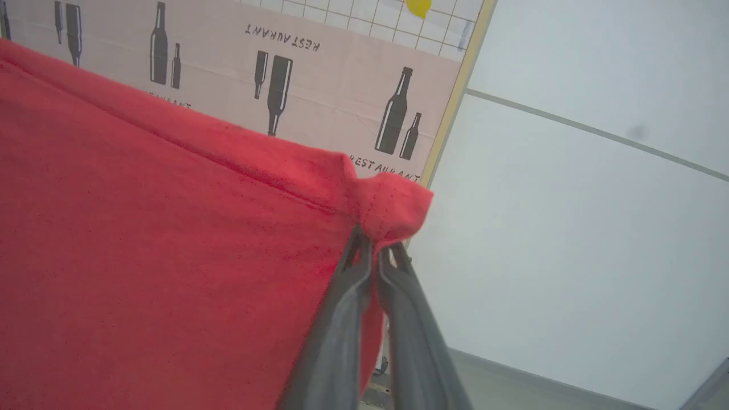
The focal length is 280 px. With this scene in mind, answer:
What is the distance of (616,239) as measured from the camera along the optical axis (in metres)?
0.809

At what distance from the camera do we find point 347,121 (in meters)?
0.652

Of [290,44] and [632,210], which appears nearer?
[290,44]

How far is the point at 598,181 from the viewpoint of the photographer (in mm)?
774

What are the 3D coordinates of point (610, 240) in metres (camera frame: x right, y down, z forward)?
(0.724, 0.110, 0.813)

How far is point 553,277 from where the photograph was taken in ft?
2.857

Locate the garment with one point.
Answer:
(142, 228)

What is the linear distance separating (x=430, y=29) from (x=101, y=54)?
81.6cm

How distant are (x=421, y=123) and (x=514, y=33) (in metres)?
0.367

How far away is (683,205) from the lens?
755 millimetres

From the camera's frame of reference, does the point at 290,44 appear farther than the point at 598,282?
No

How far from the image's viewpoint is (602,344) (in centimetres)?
91.1

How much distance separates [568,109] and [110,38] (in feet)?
3.884

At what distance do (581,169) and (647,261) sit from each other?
0.363 metres

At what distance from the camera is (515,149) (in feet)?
2.566

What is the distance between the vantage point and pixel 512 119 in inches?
30.04

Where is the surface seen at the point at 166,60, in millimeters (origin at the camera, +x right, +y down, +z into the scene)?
(-482, -346, 666)
